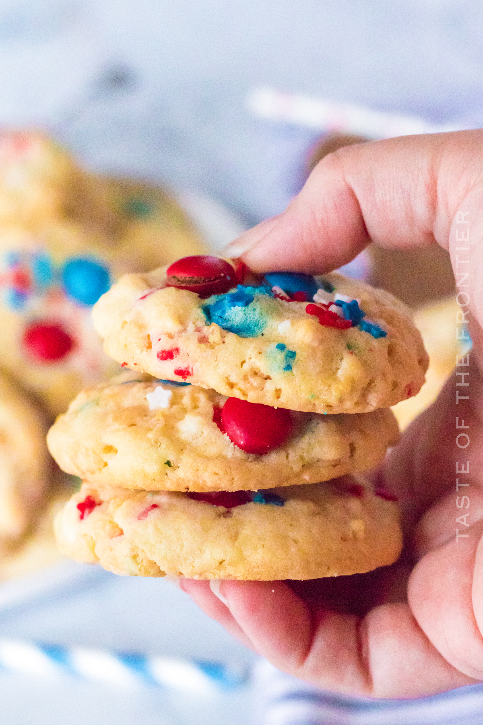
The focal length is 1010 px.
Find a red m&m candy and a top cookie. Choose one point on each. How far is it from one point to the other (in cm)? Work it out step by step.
Red m&m candy: at (255, 425), depth ≈ 18.8 cm
Top cookie: at (266, 336), depth ≈ 18.6 cm
Gap in the image plane ≈ 1.7 cm
Depth gap = 18.8 − 18.6 = 0.2 cm
Total distance = √(gap in the image plane² + depth gap²) = √(1.7² + 0.2²) = 1.7 cm
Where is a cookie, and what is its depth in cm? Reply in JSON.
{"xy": [198, 445], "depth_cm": 18.8}
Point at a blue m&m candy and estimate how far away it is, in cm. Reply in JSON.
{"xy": [293, 282], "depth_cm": 20.5}
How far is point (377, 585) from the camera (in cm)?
22.8
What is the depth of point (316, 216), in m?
0.214
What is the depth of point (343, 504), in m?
0.209
